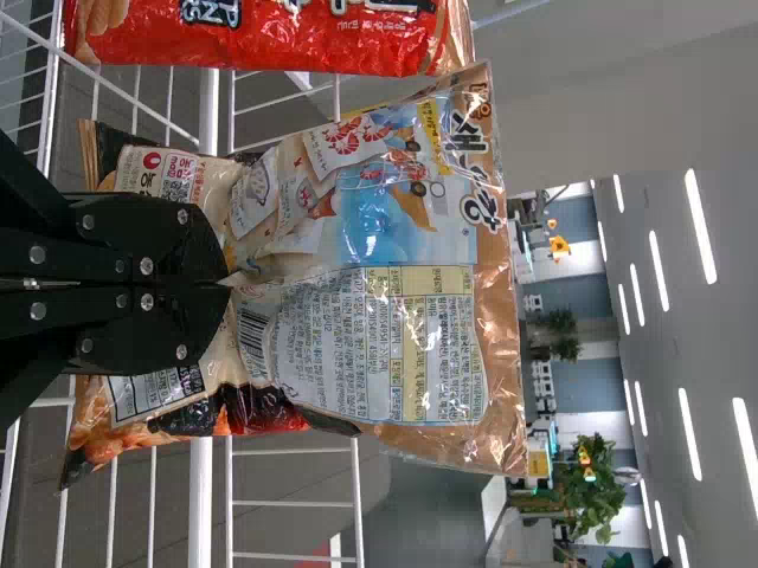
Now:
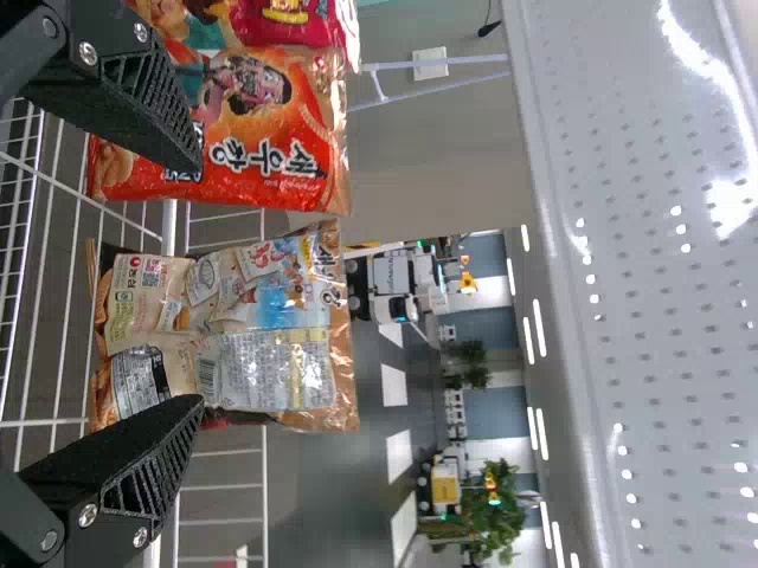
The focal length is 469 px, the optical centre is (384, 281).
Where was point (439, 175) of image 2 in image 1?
[536, 114]
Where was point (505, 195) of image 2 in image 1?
[614, 134]
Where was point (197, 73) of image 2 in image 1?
out of view
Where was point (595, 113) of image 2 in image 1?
out of view
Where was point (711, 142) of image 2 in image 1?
out of view
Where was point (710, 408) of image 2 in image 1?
out of view
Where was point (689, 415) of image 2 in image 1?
out of view
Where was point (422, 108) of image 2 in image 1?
[513, 35]
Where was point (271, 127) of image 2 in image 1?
out of view
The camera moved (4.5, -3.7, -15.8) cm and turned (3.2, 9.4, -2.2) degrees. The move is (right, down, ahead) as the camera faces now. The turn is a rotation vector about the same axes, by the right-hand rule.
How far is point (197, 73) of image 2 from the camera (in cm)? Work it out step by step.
In image 1: out of view, so can't triangulate
Depth by eye ≈ 38.0 cm
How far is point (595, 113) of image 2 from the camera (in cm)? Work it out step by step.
In image 1: out of view, so can't triangulate
Depth by eye ≈ 39.9 cm
